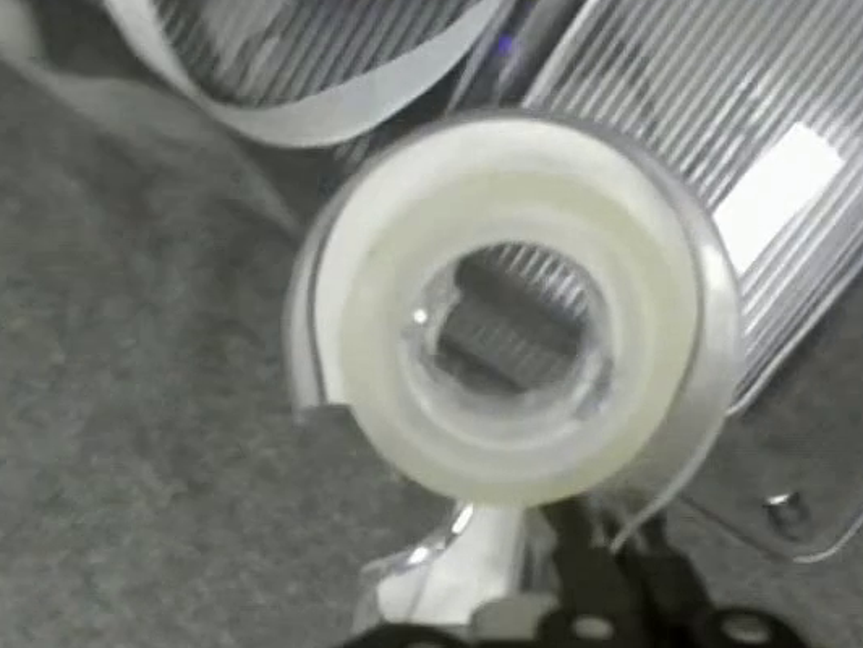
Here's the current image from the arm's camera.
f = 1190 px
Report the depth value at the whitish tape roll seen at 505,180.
approx. 15.8 cm
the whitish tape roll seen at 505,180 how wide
approx. 6.4 cm
